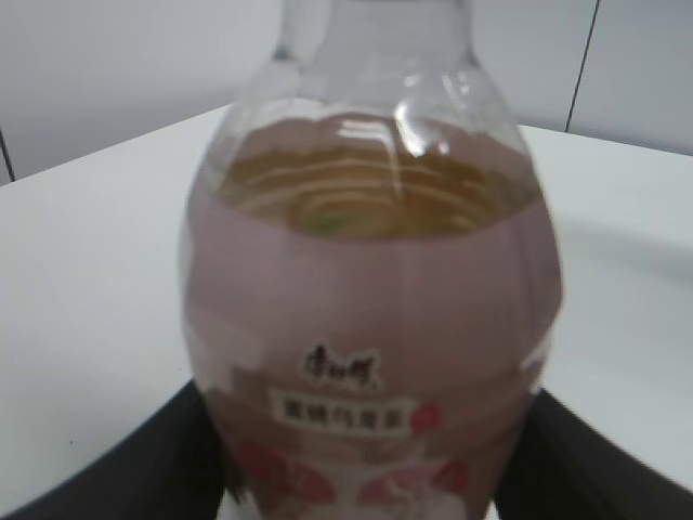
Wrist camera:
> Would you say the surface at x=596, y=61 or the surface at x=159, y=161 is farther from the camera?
the surface at x=596, y=61
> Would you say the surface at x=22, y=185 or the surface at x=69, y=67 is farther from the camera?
the surface at x=69, y=67
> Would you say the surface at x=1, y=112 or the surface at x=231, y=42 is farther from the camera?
the surface at x=231, y=42
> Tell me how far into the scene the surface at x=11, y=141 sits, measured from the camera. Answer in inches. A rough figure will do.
16 inches
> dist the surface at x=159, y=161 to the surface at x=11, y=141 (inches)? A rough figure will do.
6 inches
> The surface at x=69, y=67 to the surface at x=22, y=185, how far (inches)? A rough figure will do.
7 inches
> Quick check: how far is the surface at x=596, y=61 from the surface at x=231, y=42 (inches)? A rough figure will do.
14 inches
